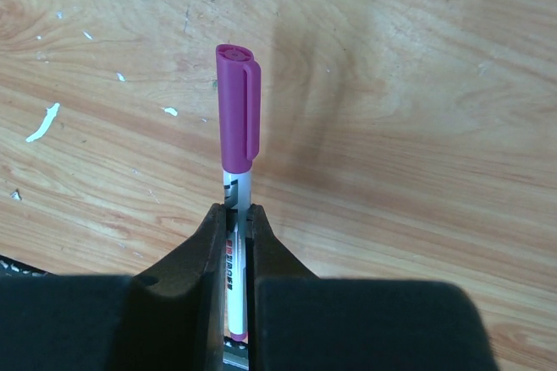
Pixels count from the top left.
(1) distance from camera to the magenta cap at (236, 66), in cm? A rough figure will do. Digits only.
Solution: 11
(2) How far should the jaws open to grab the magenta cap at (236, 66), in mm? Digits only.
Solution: 13
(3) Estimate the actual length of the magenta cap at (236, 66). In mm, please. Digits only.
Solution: 41
